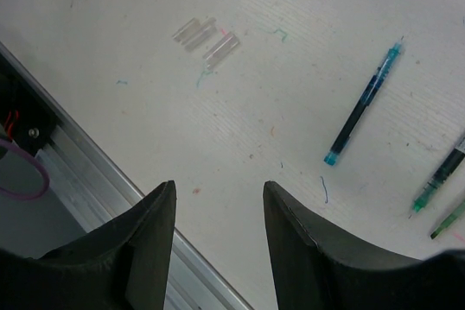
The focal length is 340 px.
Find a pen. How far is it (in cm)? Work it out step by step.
Location: (381, 73)
Edges: (328, 163), (402, 37)
Size in the image = √((402 − 328)² + (163 − 37)²) = 146 px
Real size ≈ 12.3 cm
Distance = focal length × real size ÷ size in the image = 340 × 12.3 ÷ 146 = 28.6 cm
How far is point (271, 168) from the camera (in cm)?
32.5
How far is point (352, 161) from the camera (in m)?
0.295
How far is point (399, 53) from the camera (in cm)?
28.2
